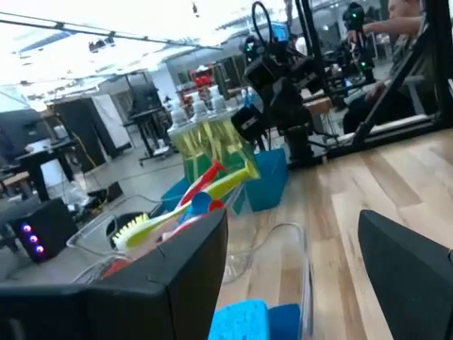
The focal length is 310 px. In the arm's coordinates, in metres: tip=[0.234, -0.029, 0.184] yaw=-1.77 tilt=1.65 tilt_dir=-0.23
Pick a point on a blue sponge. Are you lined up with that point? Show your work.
Blue sponge: at (241, 321)
Where the gripper would land if lowered vertically: below the picture
Gap right in the picture ≈ -0.076 m
Gap up in the picture ≈ 0.129 m
Picture right, in the arm's axes = (cos(yaw), sin(yaw)) = (cos(-1.77), sin(-1.77)) = (-0.198, -0.980)
Picture up, in the arm's axes = (-sin(yaw), cos(yaw)) = (0.980, -0.198)
Move = gap right · picture right + gap up · picture up = -0.076 · (-0.198, -0.980) + 0.129 · (0.980, -0.198) = (0.141, 0.049) m
New position = tip + move = (0.234, -0.029) + (0.141, 0.049) = (0.375, 0.020) m
Distance to move = √(0.141² + 0.049²) = 0.149 m
Lined up (within 0.02 m)? 0.149 ≥ 0.02, so no
